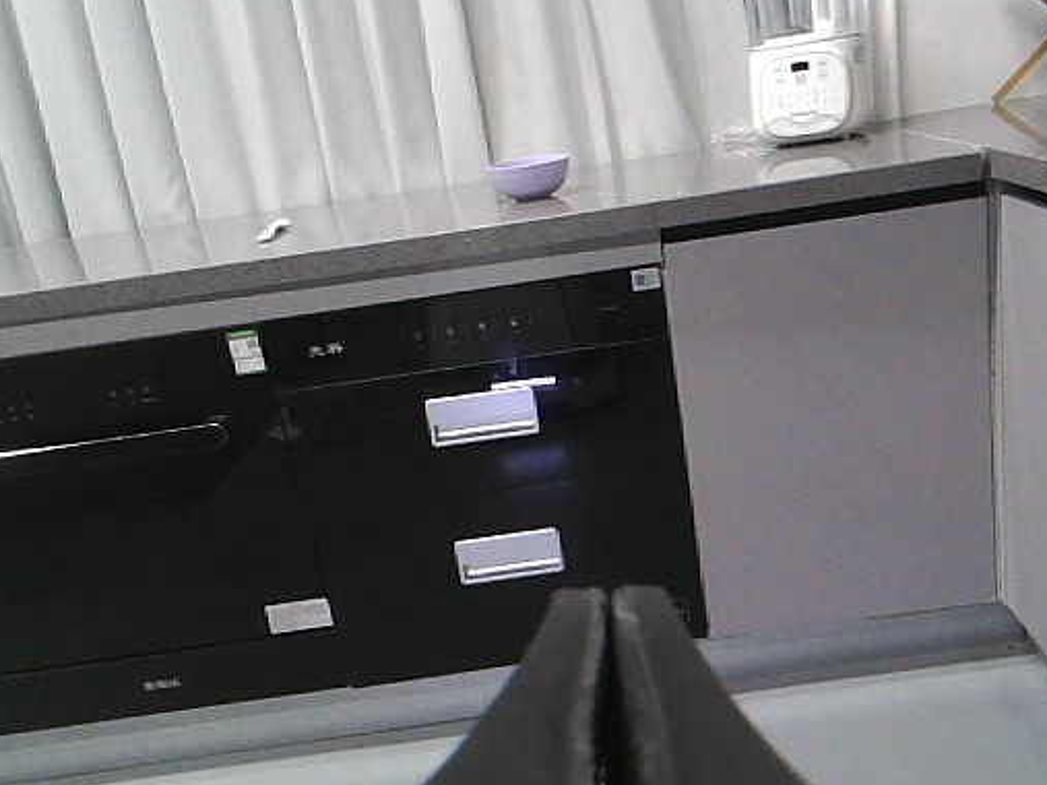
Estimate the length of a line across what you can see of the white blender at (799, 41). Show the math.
Real size ≈ 19.0 cm
Edges: (753, 45), (866, 37)
Size in pixels = √((866 - 753)² + (45 - 37)²) = 113 px
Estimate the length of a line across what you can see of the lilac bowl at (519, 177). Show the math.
Real size ≈ 11.2 cm
Edges: (492, 177), (564, 177)
Size in pixels = 564 - 492 = 72 px
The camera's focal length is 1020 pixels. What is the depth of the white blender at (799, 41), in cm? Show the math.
Depth = focal length × real size / size in pixels = 1020 × 19.0 / 113 = 171.5 cm
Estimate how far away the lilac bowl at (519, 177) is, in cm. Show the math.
Depth = focal length × real size / size in pixels = 1020 × 11.2 / 72 = 158.7 cm
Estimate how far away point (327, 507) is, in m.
1.575
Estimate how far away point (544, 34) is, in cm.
193.5
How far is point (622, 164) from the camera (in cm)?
193.9
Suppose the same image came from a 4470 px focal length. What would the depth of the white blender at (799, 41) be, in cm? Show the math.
Depth = focal length × real size / size in pixels = 4470 × 19.0 / 113 = 751.6 cm
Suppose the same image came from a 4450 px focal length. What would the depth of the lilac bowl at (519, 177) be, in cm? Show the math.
Depth = focal length × real size / size in pixels = 4450 × 11.2 / 72 = 692.2 cm
